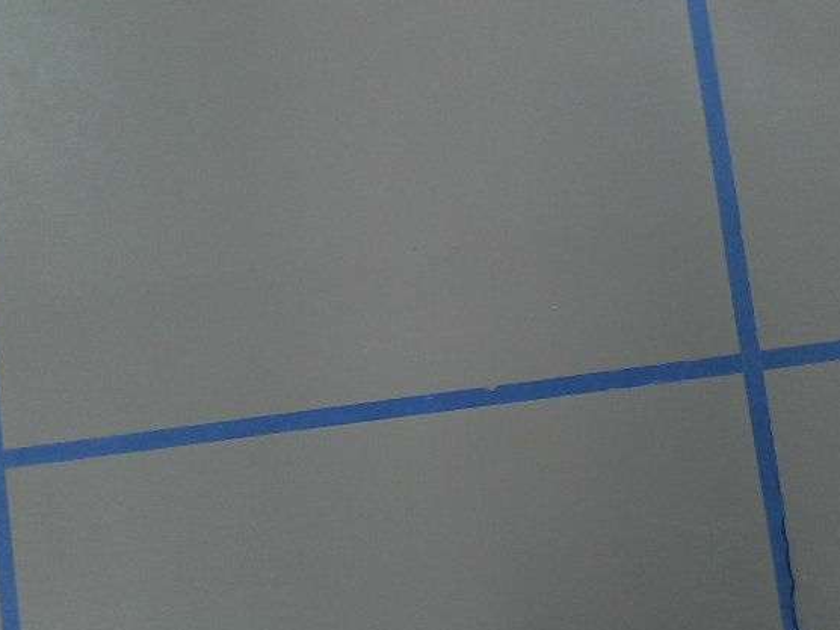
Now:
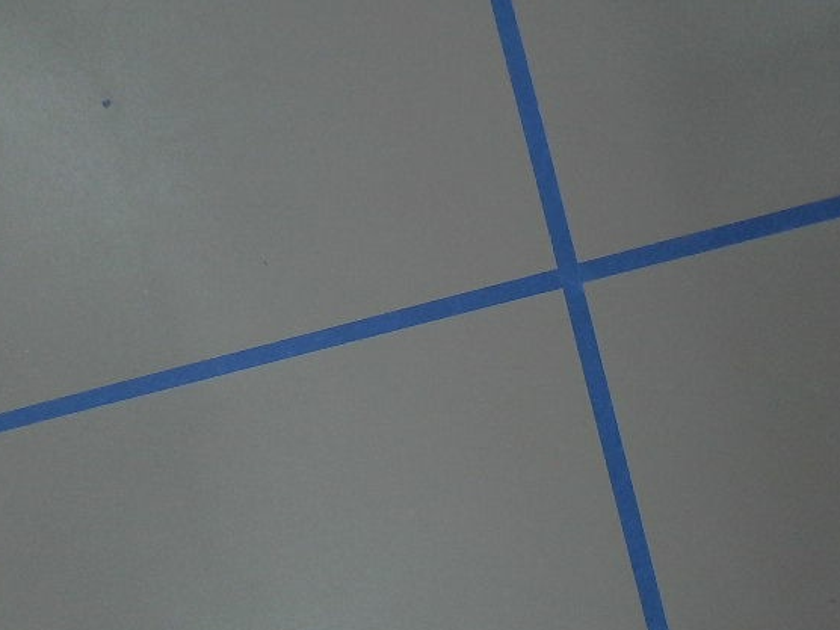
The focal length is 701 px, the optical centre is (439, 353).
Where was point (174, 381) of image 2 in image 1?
out of view
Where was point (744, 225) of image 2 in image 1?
[159, 434]
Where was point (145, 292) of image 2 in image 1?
out of view
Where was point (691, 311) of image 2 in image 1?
[104, 506]
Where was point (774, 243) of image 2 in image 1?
[182, 454]
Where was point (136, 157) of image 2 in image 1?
out of view
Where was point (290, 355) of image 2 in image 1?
out of view
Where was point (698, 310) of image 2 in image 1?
[111, 505]
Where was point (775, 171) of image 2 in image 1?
[191, 389]
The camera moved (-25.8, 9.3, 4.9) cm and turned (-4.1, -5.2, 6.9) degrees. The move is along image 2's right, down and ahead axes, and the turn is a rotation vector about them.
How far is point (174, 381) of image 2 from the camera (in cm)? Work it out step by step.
Same point in image 1: out of view, so can't triangulate
Depth ≈ 38.3 cm
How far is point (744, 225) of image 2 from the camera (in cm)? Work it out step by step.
Same point in image 1: (159, 434)
Lens distortion: small
With the camera's turn undone = (159, 434) rotated by (4.1, 5.2, -6.9) degrees = (240, 410)
Disparity in x = 240 − 744 = -504 px
Pixels from centre = 240 − 439 = -199 px
Depth = (focal length × move right − pixels from centre × move ahead) / disparity = (701 × (-25.8) − (-199) × 4.9) / (-504) = (-18085.8 − (-975.1)) / (-504) = -17110.7 / (-504) = 33.9 cm
